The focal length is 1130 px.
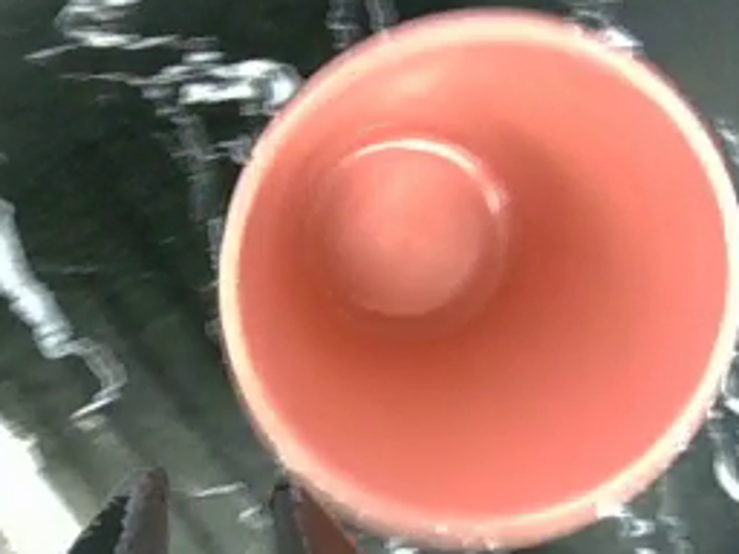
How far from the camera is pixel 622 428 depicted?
0.672 ft

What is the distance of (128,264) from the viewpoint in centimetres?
34.8

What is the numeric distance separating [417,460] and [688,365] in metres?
0.051

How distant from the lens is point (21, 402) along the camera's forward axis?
0.351 m

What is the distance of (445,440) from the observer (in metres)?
0.224

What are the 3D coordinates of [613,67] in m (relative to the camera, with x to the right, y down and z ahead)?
(0.039, -0.034, 0.193)

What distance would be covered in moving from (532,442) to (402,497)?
0.106 ft

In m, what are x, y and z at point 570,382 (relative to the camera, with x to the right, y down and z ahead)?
(0.039, 0.021, 0.227)

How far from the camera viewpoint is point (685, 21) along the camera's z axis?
1.145ft

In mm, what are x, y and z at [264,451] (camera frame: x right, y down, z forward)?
(-34, 56, 357)

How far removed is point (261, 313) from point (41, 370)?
0.166 meters

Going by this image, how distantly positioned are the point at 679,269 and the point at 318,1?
0.173m

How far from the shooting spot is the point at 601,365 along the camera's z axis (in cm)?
22.3

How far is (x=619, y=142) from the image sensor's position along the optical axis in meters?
0.215

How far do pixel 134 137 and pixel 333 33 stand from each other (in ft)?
0.221

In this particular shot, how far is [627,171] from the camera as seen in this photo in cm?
21.9

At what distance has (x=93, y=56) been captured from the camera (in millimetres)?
341
